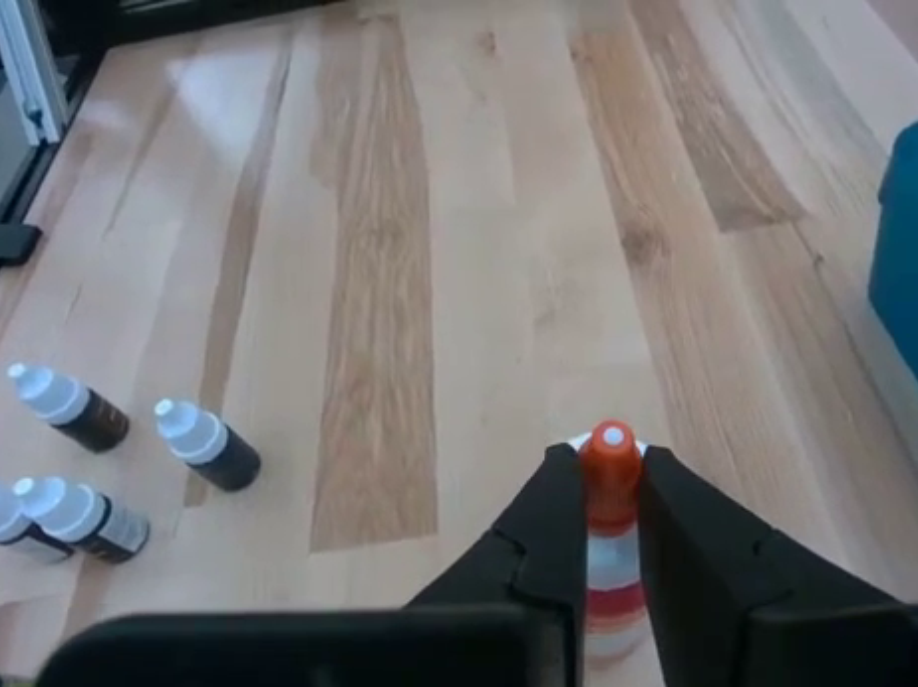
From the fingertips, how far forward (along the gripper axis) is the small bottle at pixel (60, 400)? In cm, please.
12.2 cm

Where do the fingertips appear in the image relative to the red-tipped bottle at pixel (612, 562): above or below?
Above

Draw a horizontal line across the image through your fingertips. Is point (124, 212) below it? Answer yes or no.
No

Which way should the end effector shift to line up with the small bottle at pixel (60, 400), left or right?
Left

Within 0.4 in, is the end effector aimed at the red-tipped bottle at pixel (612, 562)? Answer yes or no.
No

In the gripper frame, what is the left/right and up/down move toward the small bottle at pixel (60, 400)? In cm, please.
Left by 19.2 cm, down by 4.1 cm

